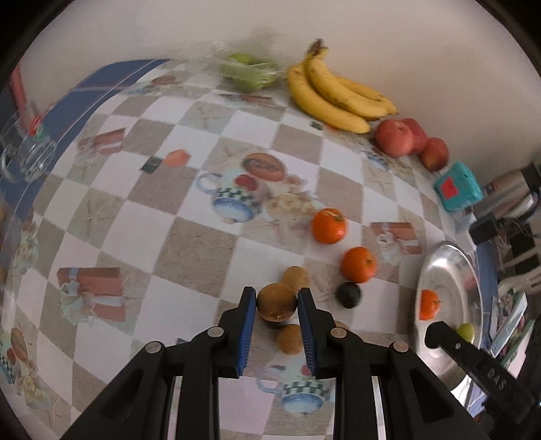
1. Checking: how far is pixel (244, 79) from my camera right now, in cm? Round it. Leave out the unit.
26
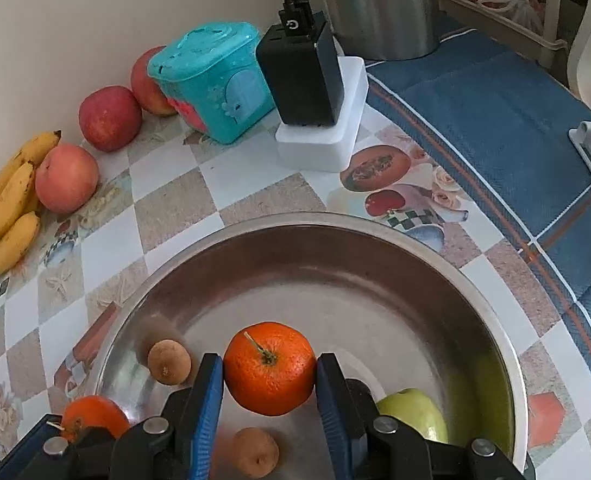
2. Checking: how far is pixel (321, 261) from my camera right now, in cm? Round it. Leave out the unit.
18
